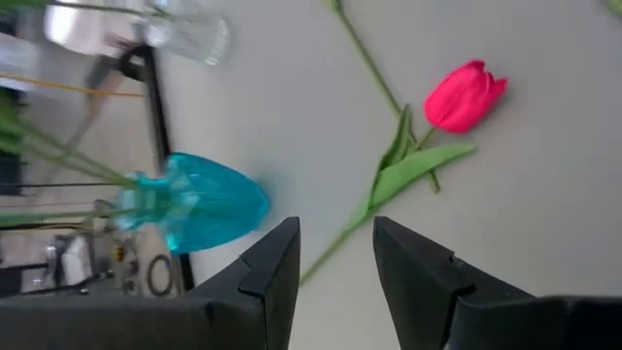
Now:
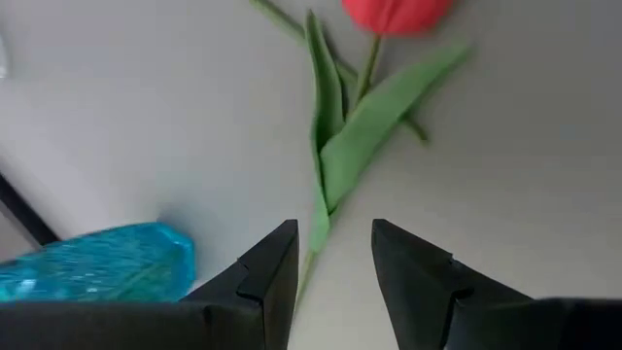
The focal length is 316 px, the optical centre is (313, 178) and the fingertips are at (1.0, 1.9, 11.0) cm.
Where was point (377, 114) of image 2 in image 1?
[418, 163]
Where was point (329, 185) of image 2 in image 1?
[377, 190]
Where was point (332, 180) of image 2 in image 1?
[379, 189]
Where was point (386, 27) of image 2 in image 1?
[438, 123]
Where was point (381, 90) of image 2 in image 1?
[425, 153]
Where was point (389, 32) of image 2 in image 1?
[439, 126]
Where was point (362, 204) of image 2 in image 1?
[389, 212]
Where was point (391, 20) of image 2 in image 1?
[443, 121]
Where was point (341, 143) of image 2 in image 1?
[393, 170]
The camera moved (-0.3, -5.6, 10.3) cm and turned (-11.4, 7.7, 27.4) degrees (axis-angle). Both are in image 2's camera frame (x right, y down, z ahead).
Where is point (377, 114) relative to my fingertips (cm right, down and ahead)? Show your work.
Same point in image 1: (418, 163)
Lens distortion: small
With the camera's turn undone = (418, 163) rotated by (11.4, -7.7, -27.4) degrees = (344, 64)
Disparity in y = 64 - 114 = -50 px
Pixels from centre = 64 - 178 = -114 px
Depth = (focal length * move down - pixels from centre * move ahead) / disparity = (316 * (-5.6) - (-114) * 10.3) / (-50) = (-1769.6 - (-1174.2)) / (-50) = -595.4 / (-50) = 11.9 cm
Right of the camera = (x - centre x) * depth / focal length = (377 - 313) * 11.9 / 316 = 2.4 cm
Down from the camera = (y - centre y) * depth / focal length = (114 - 178) * 11.9 / 316 = -2.4 cm
From the fingertips = (right, down, depth) - fingertips = (2.4, -2.4, 11.9) - (1.0, 1.9, 11.0) = (1.4, -4.3, 0.9) cm
Would closing now pinch that exact spot? no
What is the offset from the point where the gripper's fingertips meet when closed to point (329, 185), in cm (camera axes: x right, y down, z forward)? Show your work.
Same point in image 1: (377, 190)
Lens distortion: small
With the camera's turn undone = (377, 190) rotated by (11.4, -7.7, -27.4) degrees = (319, 108)
Disparity in y = 108 - 185 = -77 px
Pixels from centre = 108 - 178 = -70 px
Depth = (focal length * move down - pixels from centre * move ahead) / disparity = (316 * (-5.6) - (-70) * 10.3) / (-77) = (-1769.6 - (-721)) / (-77) = -1048.6 / (-77) = 13.6 cm
Right of the camera = (x - centre x) * depth / focal length = (329 - 313) * 13.6 / 316 = 0.7 cm
Down from the camera = (y - centre y) * depth / focal length = (185 - 178) * 13.6 / 316 = 0.3 cm
From the fingertips = (right, down, depth) - fingertips = (0.7, 0.3, 13.6) - (1.0, 1.9, 11.0) = (-0.3, -1.6, 2.6) cm
Would closing now pinch that exact spot? no
